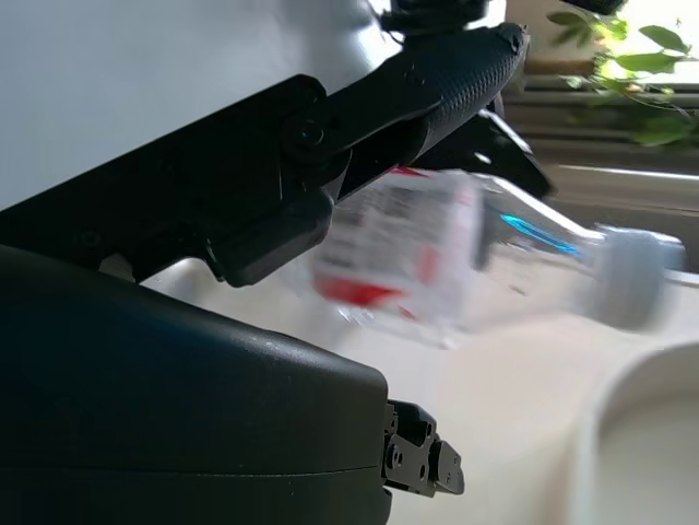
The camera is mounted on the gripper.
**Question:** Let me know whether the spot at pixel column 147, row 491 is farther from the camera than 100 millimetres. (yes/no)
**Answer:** no

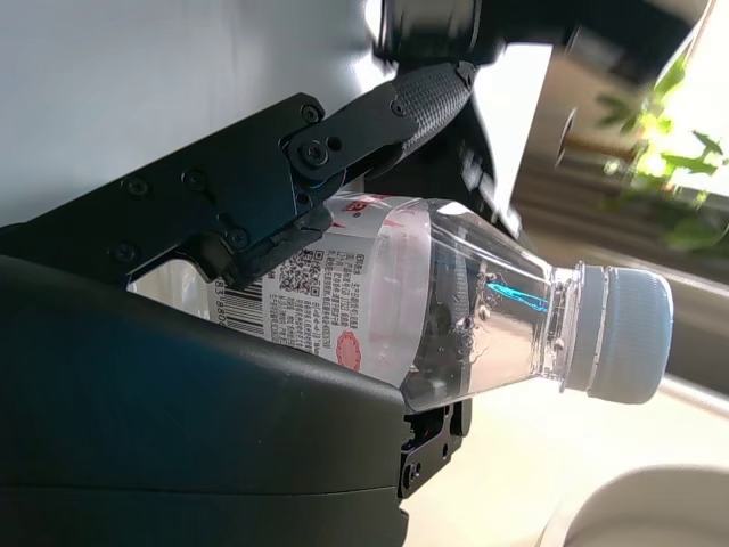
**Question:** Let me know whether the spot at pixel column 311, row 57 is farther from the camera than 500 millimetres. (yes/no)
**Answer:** no

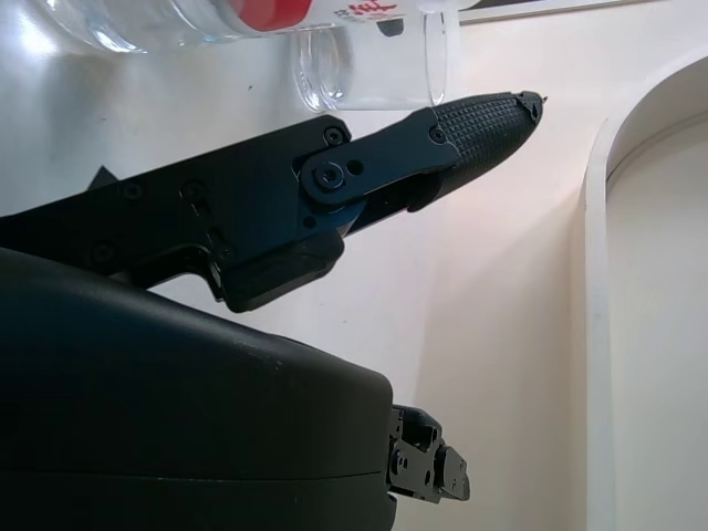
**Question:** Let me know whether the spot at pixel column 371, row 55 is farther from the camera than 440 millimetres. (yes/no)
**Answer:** no

